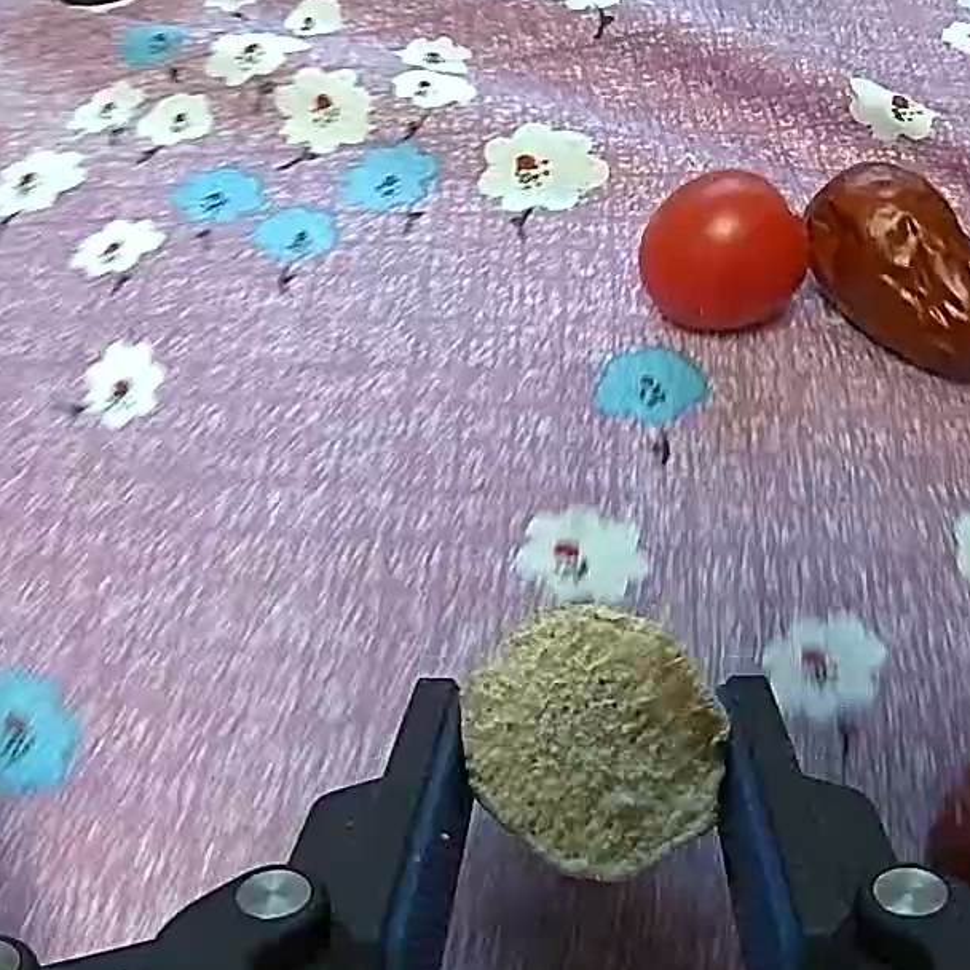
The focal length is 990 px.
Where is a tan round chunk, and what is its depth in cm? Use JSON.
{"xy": [587, 720], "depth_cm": 10.7}
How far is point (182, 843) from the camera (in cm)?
13.4
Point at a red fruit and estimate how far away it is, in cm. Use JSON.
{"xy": [720, 259], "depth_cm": 17.8}
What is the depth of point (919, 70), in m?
0.249
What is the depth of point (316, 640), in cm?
15.5
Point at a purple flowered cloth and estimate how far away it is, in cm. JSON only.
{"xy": [295, 382], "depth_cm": 18.4}
